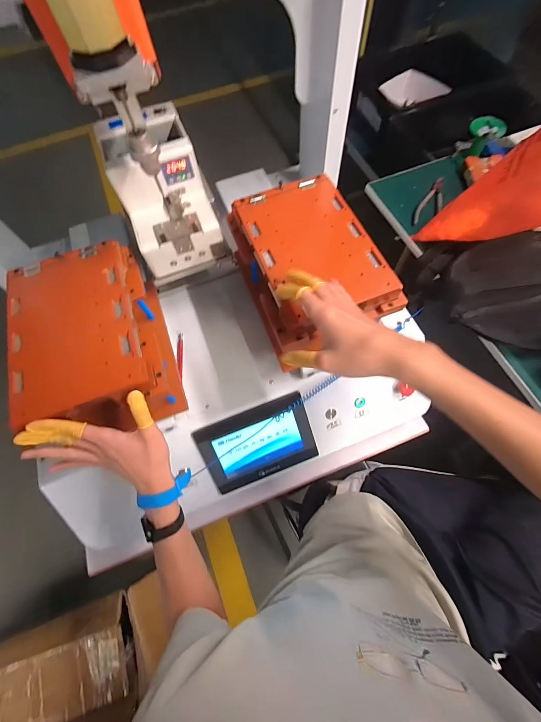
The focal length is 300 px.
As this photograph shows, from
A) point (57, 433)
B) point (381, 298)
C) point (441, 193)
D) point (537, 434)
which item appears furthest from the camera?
point (441, 193)

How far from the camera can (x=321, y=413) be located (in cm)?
56.4

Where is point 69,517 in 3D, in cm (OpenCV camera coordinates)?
(-34.6, 27.0, 52.1)

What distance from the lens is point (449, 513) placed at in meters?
0.56

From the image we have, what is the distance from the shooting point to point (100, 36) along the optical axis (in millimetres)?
256

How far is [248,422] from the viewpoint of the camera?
1.775 feet

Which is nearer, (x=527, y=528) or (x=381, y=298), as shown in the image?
(x=381, y=298)

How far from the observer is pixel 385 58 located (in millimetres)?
1141

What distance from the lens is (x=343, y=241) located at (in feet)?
1.44

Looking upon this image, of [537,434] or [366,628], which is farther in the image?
[366,628]

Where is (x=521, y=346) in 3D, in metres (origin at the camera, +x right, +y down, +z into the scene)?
(0.440, -0.025, 0.530)

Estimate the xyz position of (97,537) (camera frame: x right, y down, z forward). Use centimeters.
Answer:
(-31.0, 31.5, 54.1)

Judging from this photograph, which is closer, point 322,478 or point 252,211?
point 252,211

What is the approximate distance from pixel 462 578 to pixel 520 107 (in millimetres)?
1387

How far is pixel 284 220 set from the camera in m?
0.47

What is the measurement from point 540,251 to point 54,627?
1.45 m

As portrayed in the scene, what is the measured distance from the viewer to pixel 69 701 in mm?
763

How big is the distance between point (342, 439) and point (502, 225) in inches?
17.89

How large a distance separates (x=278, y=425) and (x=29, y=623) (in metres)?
0.96

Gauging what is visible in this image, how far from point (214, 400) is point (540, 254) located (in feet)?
2.06

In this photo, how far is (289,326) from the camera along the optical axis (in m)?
0.40

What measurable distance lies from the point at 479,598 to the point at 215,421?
50.8 cm

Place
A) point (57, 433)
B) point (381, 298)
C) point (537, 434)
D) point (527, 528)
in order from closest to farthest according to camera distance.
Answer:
point (537, 434)
point (57, 433)
point (381, 298)
point (527, 528)
